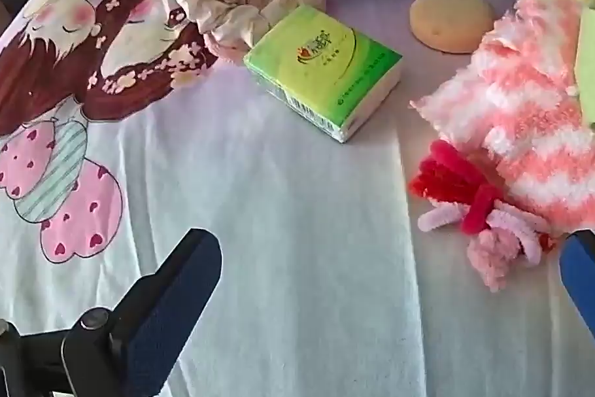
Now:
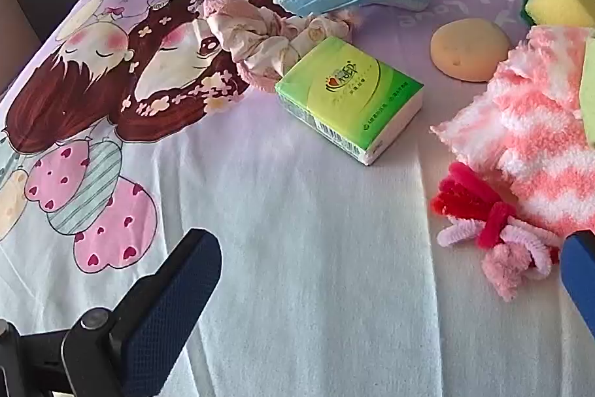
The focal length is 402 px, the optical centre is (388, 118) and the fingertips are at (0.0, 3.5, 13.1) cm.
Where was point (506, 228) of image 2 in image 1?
[492, 213]
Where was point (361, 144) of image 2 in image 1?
[335, 120]
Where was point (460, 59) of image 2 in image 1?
[441, 29]
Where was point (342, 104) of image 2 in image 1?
[315, 77]
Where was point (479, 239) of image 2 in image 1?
[463, 224]
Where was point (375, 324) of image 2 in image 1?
[352, 315]
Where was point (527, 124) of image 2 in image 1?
[516, 100]
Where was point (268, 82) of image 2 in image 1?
[236, 54]
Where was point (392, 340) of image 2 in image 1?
[371, 332]
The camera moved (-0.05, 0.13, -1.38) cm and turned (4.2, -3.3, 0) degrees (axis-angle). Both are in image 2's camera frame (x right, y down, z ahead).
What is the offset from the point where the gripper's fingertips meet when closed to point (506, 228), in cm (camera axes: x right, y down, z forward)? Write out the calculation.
In image 1: (492, 213)
Lens distortion: too large to triangulate
Depth ≈ 14.7 cm
Right of the camera ≈ 4.6 cm
Down from the camera ≈ 4.3 cm
From the fingertips = (right, down, depth) − fingertips = (4.6, 4.3, 14.7) − (0.0, 3.5, 13.1) = (4.6, 0.8, 1.6) cm
If I closed now, would that point be between the fingertips? maybe
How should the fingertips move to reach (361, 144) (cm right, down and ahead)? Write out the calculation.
In image 1: (335, 120)
Lens distortion: small
Without the rotation = (335, 120) rotated by (-4.2, 3.3, 0) degrees = (358, 149)
Shift in y = 149 − 144 = 5 px, too small to triangulate
Depth ≈ 18.5 cm
Right of the camera = (x − centre x) × depth ÷ focal length = (361 − 388) × 18.5 ÷ 402 = -1.2 cm
Down from the camera = (y − centre y) × depth ÷ focal length = (144 − 118) × 18.5 ÷ 402 = 1.2 cm
From the fingertips = (right, down, depth) − fingertips = (-1.2, 1.2, 18.5) − (0.0, 3.5, 13.1) = (-1.2, -2.3, 5.4) cm
If I closed now, would that point be between the fingertips? no
